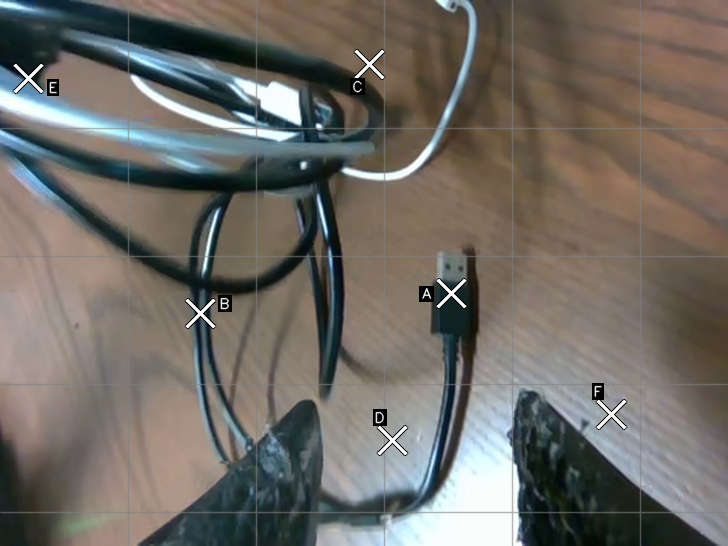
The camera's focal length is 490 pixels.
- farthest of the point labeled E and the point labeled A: The point labeled A.
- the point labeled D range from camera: 20 centimetres.
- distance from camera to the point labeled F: 15 centimetres.
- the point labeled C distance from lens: 26 centimetres.
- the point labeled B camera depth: 30 centimetres.
